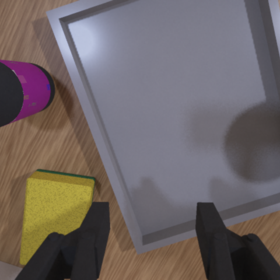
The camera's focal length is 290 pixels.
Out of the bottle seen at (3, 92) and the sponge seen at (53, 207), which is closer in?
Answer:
the bottle
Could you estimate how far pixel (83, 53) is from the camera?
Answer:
10 inches
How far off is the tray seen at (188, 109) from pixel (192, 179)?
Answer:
3 inches
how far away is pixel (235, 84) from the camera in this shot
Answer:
10 inches
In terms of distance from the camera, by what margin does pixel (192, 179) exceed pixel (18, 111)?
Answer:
4 inches
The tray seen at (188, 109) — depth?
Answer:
10 inches
